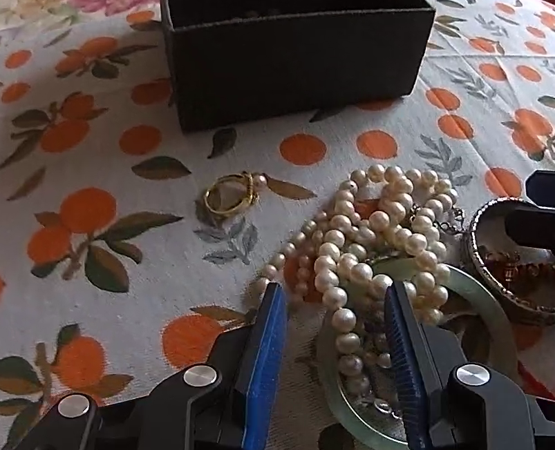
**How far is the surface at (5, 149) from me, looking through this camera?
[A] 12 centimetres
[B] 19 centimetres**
B

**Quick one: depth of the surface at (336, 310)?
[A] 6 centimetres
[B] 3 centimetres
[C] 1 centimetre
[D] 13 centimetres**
D

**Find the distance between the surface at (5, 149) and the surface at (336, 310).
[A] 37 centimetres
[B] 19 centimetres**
B

